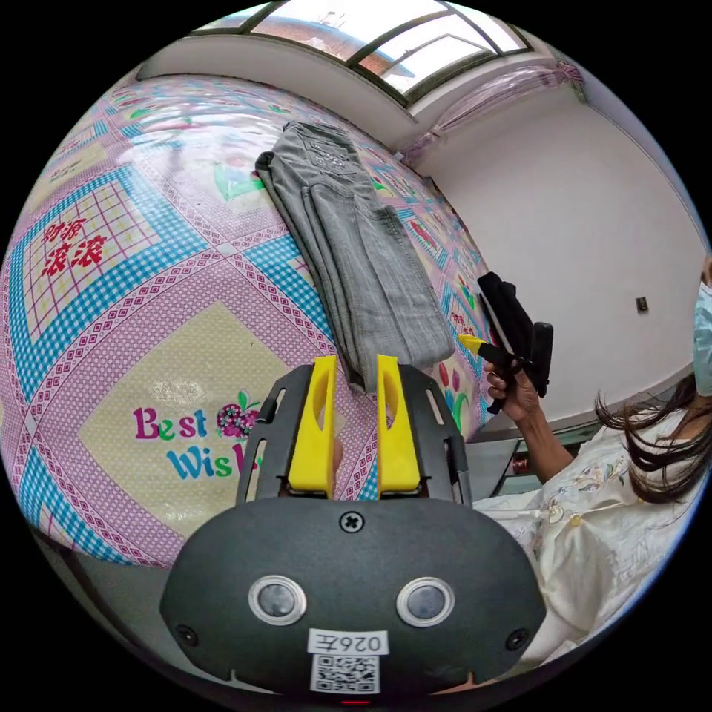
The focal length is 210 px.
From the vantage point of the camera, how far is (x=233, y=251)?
0.646 ft

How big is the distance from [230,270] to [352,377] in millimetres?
186

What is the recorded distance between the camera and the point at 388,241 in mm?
371

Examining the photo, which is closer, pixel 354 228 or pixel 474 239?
pixel 354 228

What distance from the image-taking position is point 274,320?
20.9 cm

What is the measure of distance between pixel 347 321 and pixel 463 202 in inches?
70.27

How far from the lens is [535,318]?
1.030 metres

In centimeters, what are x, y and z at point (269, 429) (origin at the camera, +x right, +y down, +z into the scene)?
(-3.7, 2.7, 7.7)

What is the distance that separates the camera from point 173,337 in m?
0.140

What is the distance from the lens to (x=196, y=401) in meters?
0.142

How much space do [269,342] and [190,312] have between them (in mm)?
85

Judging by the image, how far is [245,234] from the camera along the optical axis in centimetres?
21.1

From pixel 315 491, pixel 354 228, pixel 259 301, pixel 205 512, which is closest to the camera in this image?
pixel 315 491

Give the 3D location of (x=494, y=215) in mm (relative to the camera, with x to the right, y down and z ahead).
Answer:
(971, -1065, 1108)

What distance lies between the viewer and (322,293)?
252 millimetres

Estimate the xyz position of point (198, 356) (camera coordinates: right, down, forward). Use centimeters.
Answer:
(-14.3, -0.5, 15.2)

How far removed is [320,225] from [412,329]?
211 millimetres

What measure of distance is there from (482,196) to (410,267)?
61.15 inches

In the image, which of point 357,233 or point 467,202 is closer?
point 357,233

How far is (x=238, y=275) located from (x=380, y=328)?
7.20 inches

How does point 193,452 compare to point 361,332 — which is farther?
point 361,332

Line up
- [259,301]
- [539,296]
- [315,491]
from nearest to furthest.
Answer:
[315,491]
[259,301]
[539,296]

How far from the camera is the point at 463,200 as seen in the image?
1.244 m
